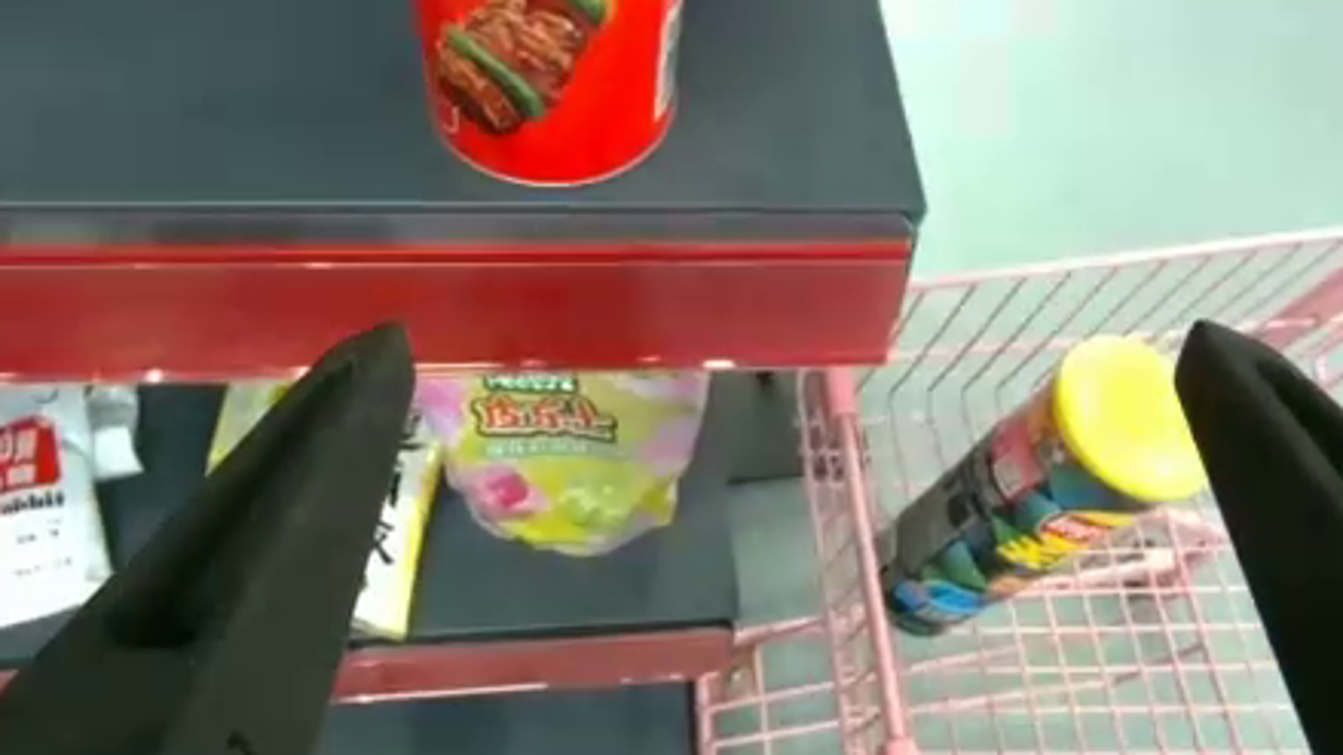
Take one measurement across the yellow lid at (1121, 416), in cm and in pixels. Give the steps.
Real span ~ 6.7 cm
Endpoints: (1098, 337), (1146, 498)
Apparent span = sqrt((1146 - 1098)**2 + (498 - 337)**2) = 168 px
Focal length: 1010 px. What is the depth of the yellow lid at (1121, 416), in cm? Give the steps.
Distance = focal length * real span / apparent span = 1010 * 6.7 / 168 = 40.3 cm
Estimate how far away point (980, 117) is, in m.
1.632
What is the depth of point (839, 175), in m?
0.274
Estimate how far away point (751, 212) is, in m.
0.265
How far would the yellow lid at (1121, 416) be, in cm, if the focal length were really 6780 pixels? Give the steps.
Distance = focal length * real span / apparent span = 6780 * 6.7 / 168 = 270.4 cm
